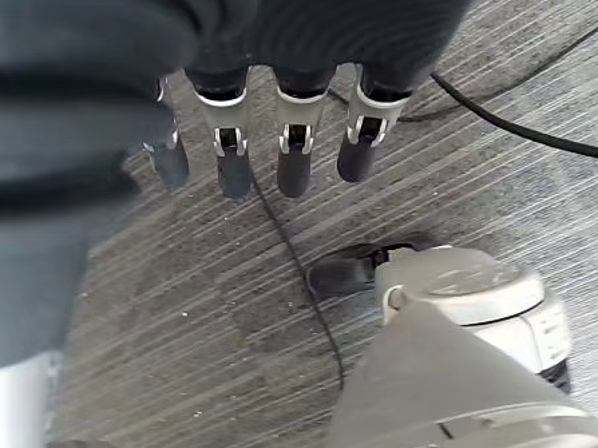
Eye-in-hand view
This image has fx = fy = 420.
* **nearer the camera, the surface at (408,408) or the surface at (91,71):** the surface at (91,71)
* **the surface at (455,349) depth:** 177 mm
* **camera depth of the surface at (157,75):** 61 mm
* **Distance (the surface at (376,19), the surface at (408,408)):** 112 mm
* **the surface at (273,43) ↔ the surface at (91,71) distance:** 43 mm
